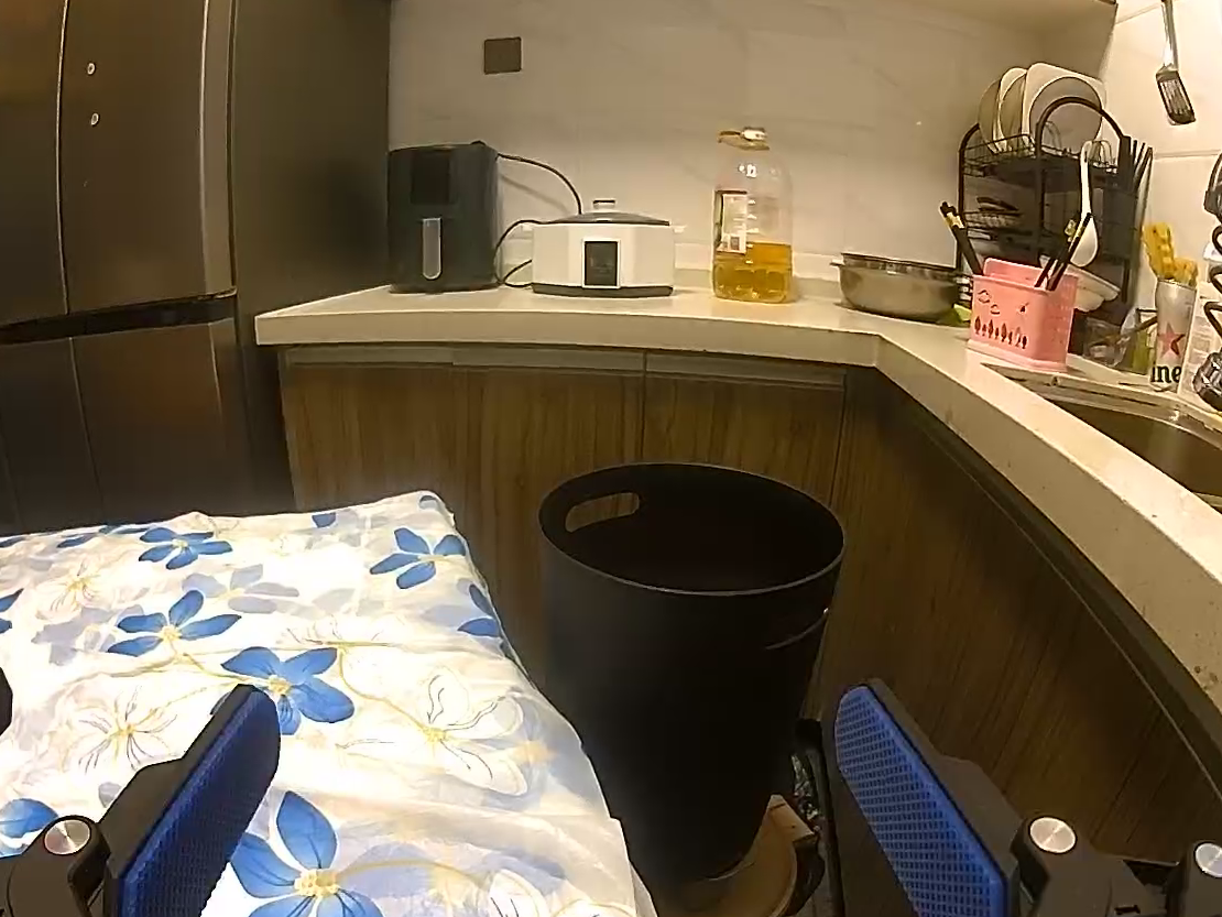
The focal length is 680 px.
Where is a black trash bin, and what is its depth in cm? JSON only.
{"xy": [693, 646], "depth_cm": 39.6}
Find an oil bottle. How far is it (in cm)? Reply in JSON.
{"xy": [752, 226], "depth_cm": 115.5}
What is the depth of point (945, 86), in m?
1.125
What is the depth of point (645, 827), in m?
0.481
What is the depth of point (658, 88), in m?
1.277
